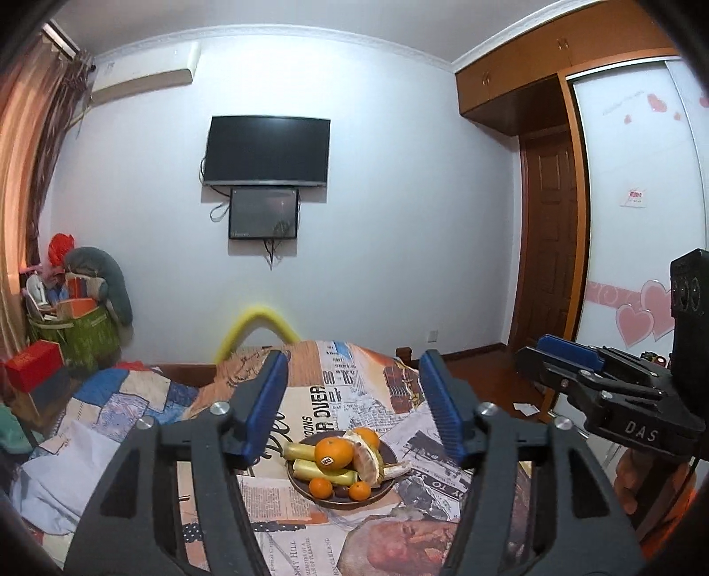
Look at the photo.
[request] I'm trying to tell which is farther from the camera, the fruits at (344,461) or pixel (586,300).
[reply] pixel (586,300)
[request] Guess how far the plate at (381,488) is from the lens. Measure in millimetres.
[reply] 355
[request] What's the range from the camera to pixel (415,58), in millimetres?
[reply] 1562
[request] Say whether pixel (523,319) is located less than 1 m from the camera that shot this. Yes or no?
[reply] No.
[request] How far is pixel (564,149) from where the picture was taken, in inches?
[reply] 58.0
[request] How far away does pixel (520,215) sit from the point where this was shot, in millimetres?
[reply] 2048
